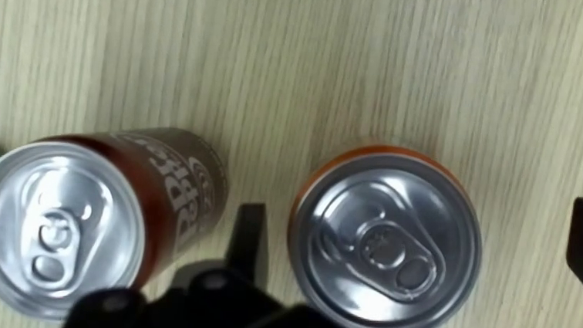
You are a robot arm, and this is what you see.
point 154,123 distance to camera: 27 centimeters
point 374,235 depth value: 16 centimeters
point 340,121 camera depth: 26 centimeters
point 354,76 to point 345,241 depth separation: 10 centimeters
